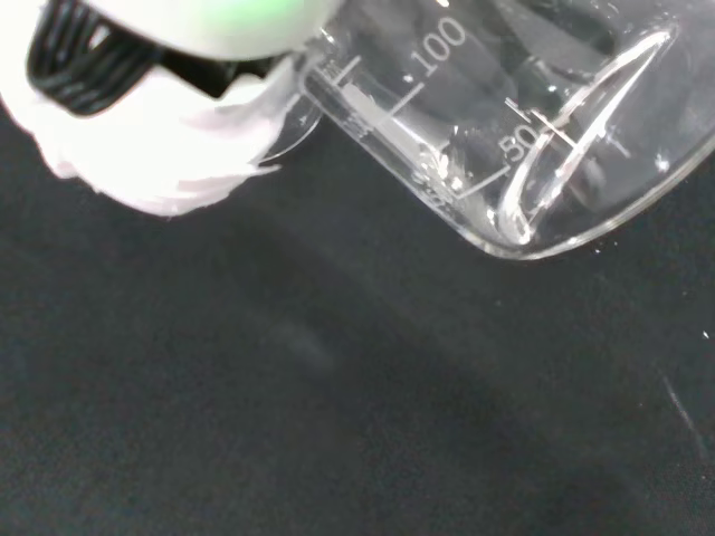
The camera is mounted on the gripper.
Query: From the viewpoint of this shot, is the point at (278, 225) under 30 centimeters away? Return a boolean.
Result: True
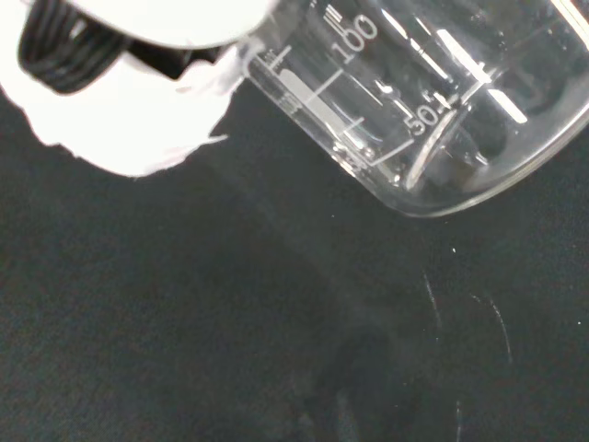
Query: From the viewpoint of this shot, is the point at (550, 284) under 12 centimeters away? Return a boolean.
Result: False
